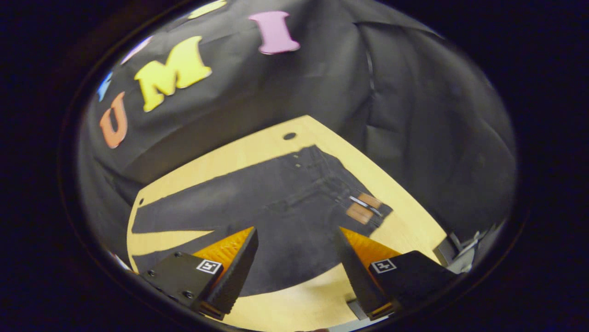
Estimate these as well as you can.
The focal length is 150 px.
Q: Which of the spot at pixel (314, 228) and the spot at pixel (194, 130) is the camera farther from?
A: the spot at pixel (194, 130)
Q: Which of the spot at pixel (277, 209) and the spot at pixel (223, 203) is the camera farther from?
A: the spot at pixel (223, 203)
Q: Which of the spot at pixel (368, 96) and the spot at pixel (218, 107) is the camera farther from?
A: the spot at pixel (368, 96)
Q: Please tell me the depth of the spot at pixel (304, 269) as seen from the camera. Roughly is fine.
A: 0.18 m
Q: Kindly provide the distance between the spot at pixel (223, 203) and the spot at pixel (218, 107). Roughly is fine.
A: 0.42 m
